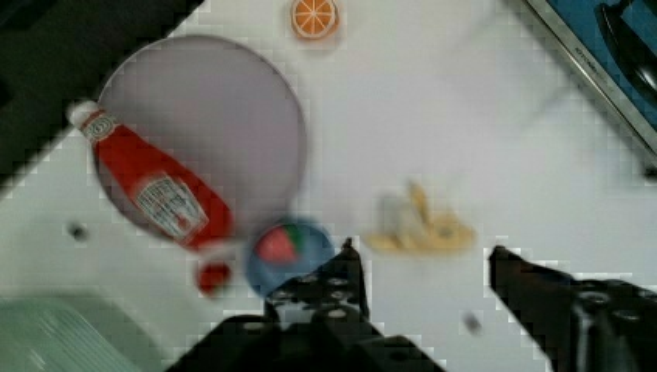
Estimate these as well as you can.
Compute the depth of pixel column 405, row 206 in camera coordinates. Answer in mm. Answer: 569 mm
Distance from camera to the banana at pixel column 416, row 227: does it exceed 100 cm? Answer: no
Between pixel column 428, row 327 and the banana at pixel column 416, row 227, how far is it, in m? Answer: 0.124 m
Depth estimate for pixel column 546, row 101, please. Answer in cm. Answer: 56.3 cm
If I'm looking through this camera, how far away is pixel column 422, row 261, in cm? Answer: 57.5 cm
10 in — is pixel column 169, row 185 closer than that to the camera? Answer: no
